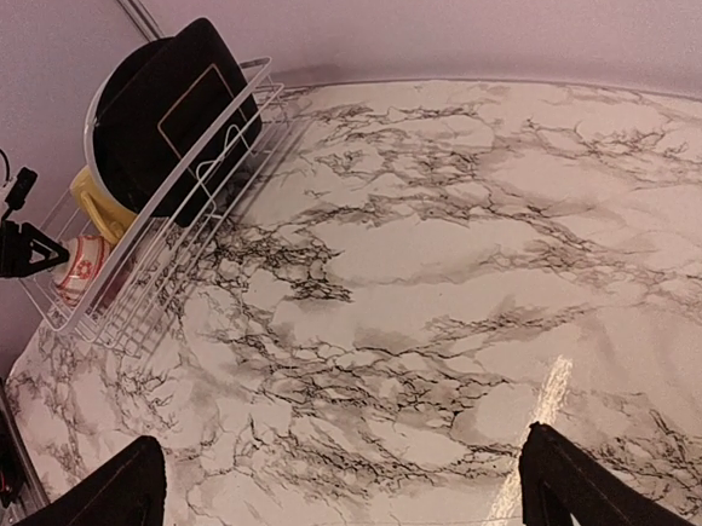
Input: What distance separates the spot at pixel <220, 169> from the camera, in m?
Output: 0.474 m
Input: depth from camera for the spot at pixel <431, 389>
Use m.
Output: 0.287 m
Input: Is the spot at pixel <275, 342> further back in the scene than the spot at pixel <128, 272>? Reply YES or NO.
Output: NO
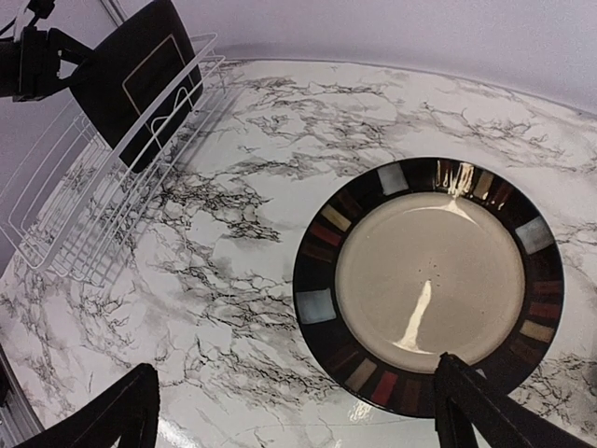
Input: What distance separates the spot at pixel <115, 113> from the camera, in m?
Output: 0.325 m
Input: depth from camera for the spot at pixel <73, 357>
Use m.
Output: 0.333 m
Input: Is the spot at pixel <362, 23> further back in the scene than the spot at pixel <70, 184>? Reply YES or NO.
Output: NO
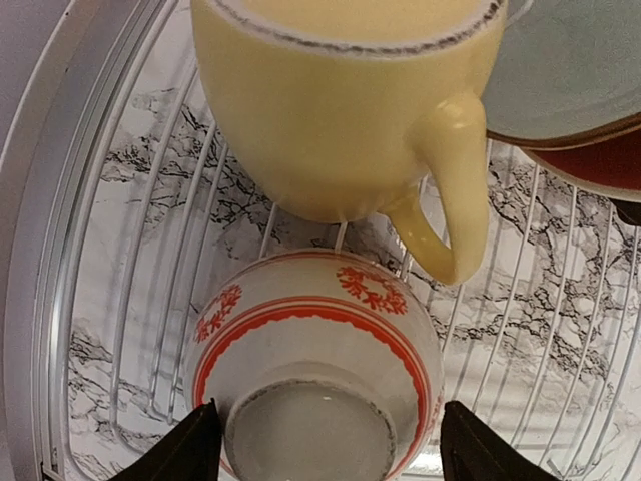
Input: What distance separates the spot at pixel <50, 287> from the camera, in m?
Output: 0.167 m
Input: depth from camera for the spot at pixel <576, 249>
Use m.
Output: 0.171 m
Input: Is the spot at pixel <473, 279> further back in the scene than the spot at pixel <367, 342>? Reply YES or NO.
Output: YES
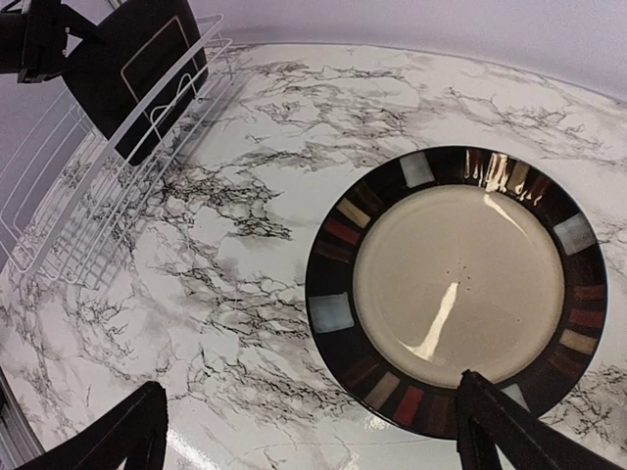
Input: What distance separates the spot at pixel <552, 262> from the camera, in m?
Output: 0.201 m
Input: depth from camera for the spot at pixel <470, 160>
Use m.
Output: 0.252 m
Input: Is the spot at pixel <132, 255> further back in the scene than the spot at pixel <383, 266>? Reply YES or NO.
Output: YES
